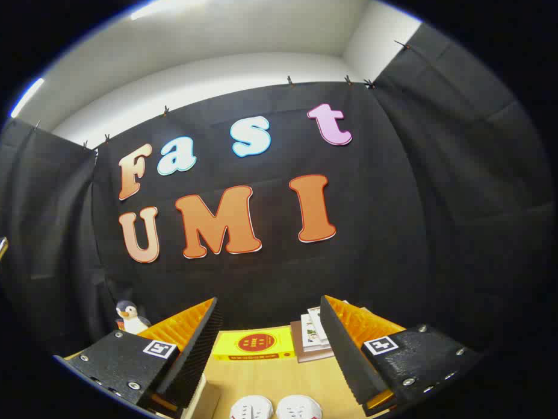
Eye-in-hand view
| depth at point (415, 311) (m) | 0.715 |
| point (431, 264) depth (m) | 0.764 |
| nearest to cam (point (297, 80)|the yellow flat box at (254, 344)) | yellow flat box at (254, 344) |
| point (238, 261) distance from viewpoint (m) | 0.806 |
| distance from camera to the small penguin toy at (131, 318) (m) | 0.510 |
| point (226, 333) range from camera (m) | 0.581 |
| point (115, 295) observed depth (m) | 0.776 |
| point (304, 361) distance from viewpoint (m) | 0.384 |
